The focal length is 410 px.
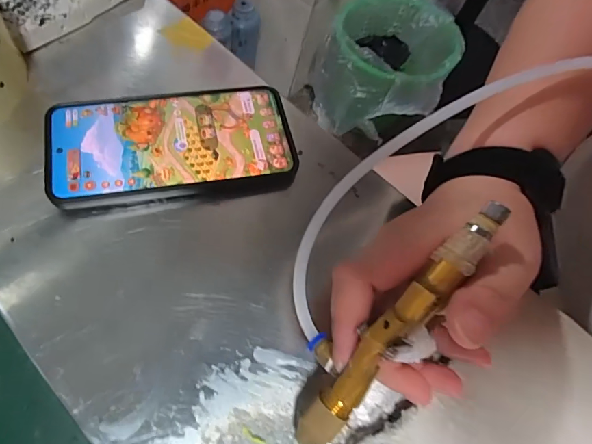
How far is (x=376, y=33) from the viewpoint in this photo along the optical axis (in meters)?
1.112

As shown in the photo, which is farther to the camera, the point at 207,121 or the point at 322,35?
the point at 322,35

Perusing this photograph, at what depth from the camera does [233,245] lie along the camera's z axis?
25.8 cm

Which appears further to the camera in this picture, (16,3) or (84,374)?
(16,3)

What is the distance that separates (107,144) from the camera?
0.249 metres

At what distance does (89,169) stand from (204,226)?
8.2 centimetres

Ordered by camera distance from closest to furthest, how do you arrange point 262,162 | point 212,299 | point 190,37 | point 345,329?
point 345,329, point 212,299, point 262,162, point 190,37

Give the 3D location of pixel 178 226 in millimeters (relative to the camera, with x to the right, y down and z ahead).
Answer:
(-77, 3, 254)

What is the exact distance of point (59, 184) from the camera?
229 mm

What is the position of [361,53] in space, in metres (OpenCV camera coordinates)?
(0.133, -0.370, 0.939)

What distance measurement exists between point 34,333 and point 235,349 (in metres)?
0.114

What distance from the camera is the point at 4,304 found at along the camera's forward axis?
20.5 cm

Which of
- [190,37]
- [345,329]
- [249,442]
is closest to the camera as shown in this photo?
[345,329]

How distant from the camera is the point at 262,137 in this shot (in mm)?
279

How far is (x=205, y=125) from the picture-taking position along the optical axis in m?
0.273

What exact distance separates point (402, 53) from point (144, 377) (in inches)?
41.73

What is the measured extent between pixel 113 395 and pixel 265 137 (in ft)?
0.610

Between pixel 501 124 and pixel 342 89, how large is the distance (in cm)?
80.1

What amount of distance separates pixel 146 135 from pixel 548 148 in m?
0.237

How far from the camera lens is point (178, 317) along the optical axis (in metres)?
0.226

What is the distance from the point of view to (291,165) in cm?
27.5

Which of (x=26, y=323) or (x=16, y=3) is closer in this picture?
(x=26, y=323)

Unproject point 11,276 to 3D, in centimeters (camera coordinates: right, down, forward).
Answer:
(-16.9, 3.2, 21.3)
